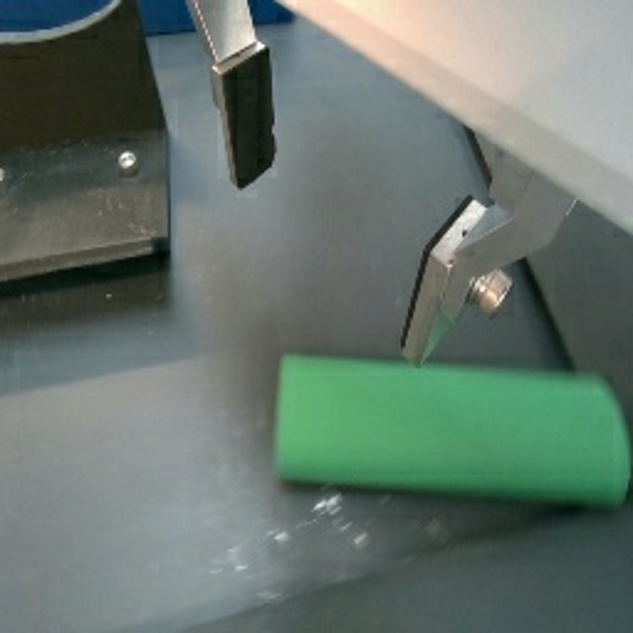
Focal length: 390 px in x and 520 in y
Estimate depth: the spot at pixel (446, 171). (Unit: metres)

0.261

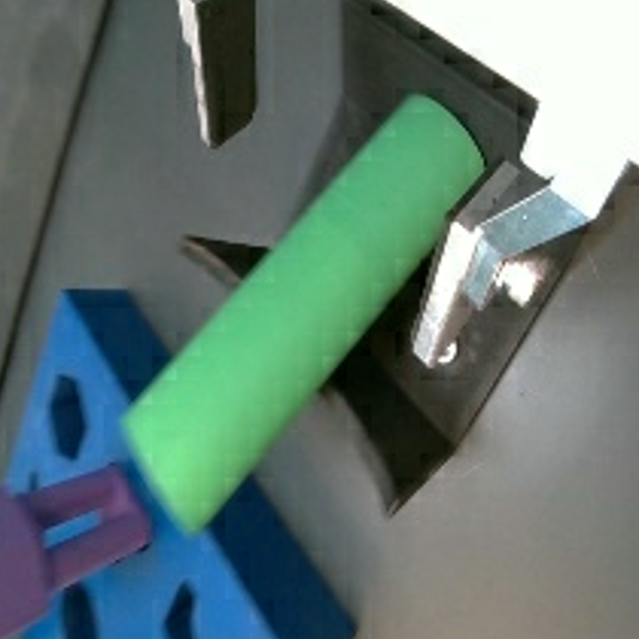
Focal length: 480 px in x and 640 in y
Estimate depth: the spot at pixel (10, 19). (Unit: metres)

0.325

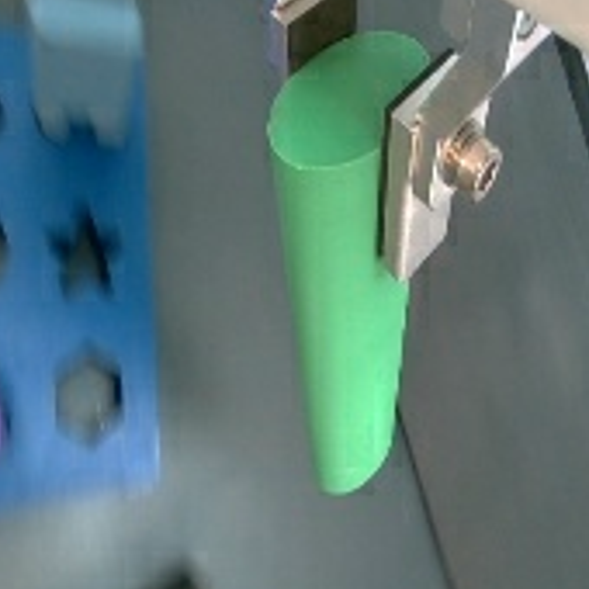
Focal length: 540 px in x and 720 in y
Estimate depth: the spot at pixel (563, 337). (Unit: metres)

0.429

